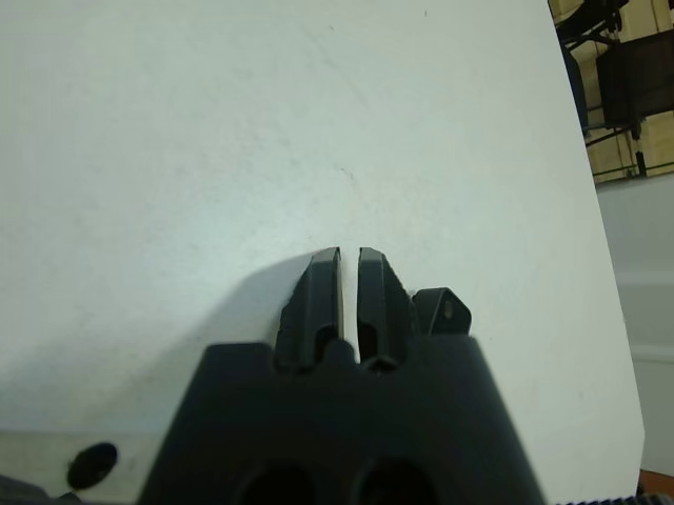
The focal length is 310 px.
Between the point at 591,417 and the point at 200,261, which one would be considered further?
the point at 591,417

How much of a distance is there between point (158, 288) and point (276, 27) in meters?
0.097

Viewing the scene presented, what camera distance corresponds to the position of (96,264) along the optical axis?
0.073 m

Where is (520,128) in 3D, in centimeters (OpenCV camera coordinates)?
(13.9, -11.4, 25.0)

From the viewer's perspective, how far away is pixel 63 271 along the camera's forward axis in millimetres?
69

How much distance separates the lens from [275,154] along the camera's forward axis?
10.5cm

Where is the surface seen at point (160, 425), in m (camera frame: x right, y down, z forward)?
(-0.048, 0.040, 0.079)

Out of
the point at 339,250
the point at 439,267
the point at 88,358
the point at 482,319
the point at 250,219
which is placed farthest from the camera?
the point at 482,319

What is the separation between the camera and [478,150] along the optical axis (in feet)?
0.659

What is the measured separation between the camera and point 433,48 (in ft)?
0.572

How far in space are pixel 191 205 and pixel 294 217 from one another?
3.3 centimetres

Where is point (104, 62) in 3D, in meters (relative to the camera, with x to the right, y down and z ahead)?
(-0.060, -0.052, 0.076)

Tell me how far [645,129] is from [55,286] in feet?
8.748

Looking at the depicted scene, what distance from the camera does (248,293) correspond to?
0.315 feet

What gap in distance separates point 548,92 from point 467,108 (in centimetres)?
18.0

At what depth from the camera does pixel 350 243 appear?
4.89 inches

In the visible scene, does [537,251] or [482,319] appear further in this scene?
[537,251]

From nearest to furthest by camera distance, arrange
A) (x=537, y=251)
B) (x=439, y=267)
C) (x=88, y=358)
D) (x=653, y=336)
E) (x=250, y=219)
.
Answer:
(x=88, y=358) < (x=250, y=219) < (x=439, y=267) < (x=537, y=251) < (x=653, y=336)

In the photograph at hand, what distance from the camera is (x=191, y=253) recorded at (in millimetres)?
86

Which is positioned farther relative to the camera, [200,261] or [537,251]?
[537,251]

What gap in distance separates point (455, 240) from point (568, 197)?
0.747 feet

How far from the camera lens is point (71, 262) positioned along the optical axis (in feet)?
0.229
